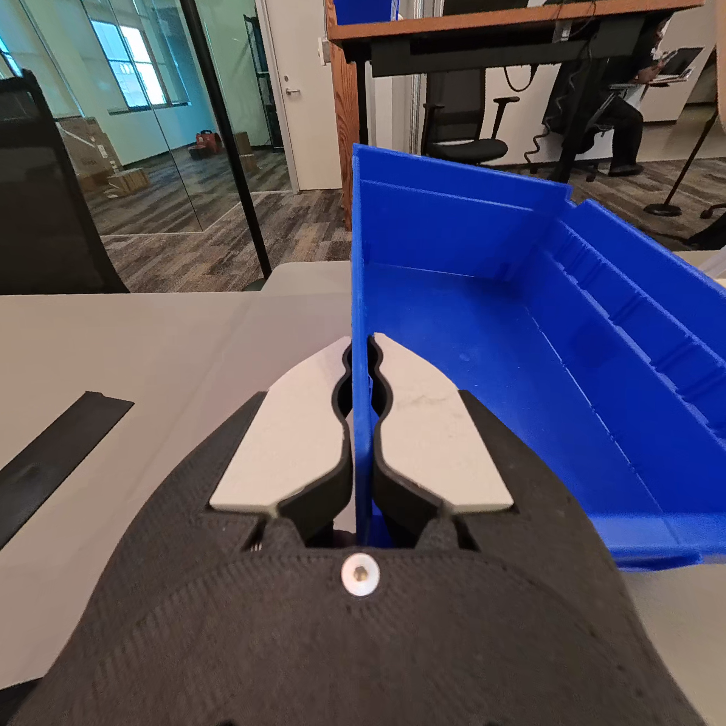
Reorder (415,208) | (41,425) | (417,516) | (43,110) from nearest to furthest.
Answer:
(417,516) < (415,208) < (41,425) < (43,110)

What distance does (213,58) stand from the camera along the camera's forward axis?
359.1cm

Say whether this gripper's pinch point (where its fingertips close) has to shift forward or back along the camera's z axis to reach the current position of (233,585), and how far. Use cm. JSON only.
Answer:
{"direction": "back", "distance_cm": 9.5}

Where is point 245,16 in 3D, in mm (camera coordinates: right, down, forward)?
(-1296, -3814, 3353)

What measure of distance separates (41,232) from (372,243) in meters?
0.836

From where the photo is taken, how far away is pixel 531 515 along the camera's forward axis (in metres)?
0.061

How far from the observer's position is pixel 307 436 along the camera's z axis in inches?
3.08

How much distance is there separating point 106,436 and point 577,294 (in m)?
0.475

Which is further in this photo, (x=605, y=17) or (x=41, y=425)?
(x=605, y=17)

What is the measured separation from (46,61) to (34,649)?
680.1 cm

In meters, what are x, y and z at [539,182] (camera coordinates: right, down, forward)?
(0.161, -0.165, 0.278)

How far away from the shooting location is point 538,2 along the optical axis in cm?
288.2

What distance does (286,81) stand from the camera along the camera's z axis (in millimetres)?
3038

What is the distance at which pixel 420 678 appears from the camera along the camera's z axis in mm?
39

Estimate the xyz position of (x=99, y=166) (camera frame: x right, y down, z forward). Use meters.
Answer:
(-3.562, -2.648, 4.114)

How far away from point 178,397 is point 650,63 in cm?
463.7

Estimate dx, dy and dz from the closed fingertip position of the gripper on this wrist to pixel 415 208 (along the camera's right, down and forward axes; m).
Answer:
(0.050, -0.137, 0.148)

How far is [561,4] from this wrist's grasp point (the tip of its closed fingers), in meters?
1.558

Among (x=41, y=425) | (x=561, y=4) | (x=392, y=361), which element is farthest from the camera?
(x=561, y=4)

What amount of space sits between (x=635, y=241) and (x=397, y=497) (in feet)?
0.867

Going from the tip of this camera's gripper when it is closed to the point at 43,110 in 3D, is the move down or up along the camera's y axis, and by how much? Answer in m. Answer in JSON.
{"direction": "up", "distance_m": 0.483}

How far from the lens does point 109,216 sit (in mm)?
3365

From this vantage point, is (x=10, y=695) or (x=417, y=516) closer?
(x=417, y=516)

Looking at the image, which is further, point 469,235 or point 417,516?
point 469,235

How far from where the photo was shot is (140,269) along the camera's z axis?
2278 millimetres

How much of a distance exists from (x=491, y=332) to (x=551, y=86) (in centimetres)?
455.7

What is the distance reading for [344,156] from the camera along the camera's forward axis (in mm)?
2219
